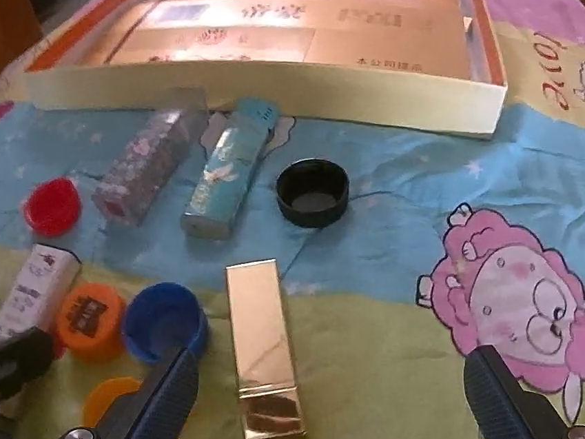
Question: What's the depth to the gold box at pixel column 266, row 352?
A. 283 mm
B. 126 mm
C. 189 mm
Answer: B

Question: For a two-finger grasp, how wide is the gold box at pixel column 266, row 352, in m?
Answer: 0.018 m

